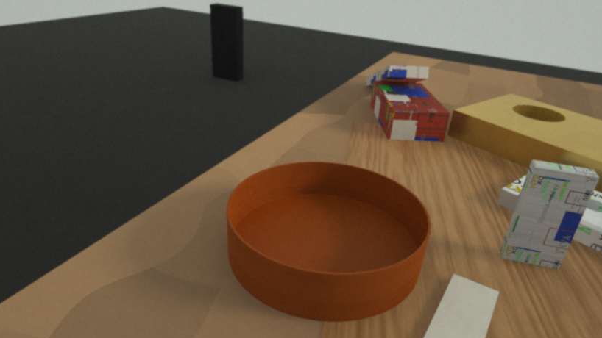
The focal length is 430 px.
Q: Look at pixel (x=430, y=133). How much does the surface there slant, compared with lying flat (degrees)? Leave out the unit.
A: 90
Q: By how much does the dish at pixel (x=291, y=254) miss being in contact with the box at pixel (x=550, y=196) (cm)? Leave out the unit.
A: 5.5
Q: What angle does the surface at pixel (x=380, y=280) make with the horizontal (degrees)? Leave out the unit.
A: 90
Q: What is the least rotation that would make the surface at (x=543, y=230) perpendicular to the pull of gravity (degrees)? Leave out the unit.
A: 90
